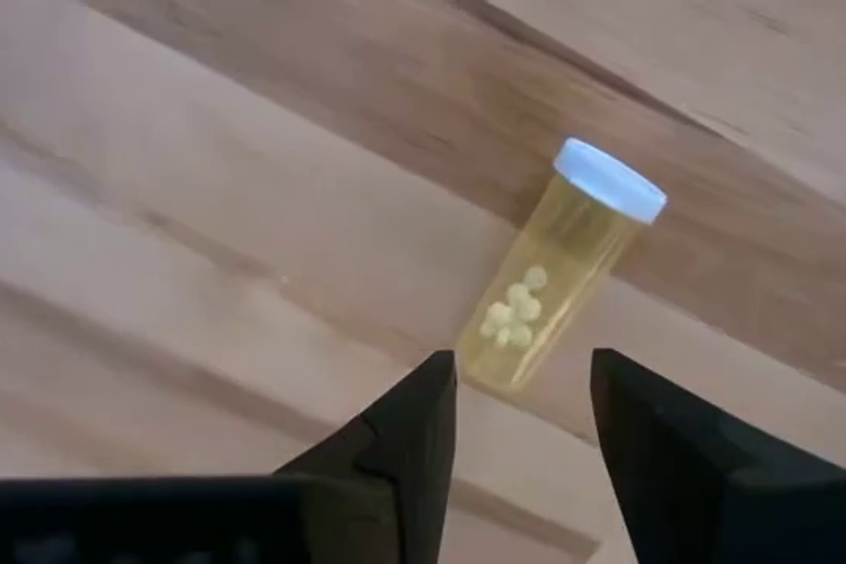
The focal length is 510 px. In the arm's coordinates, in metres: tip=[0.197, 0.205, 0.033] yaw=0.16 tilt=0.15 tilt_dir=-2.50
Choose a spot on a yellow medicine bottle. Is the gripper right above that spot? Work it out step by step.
Yellow medicine bottle: at (560, 267)
Spot straight below the gripper: (537, 291)
Offset right in the image ~ 0.005 m
Offset up in the image ~ 0.007 m
Image right, in the arm's axes = (cos(yaw), sin(yaw)) = (cos(0.16), sin(0.16)) = (0.987, 0.159)
Image up, in the arm's axes = (-sin(yaw), cos(yaw)) = (-0.159, 0.987)
Move = offset right * image right + offset up * image up = 0.005 * (0.987, 0.159) + 0.007 * (-0.159, 0.987) = (0.004, 0.008) m
New position = tip + move = (0.197, 0.205) + (0.004, 0.008) = (0.201, 0.213) m
Length of the move = sqrt(0.004**2 + 0.008**2) = 0.009 m
Lined up (within 0.02 m)? 0.009 < 0.02, so yes
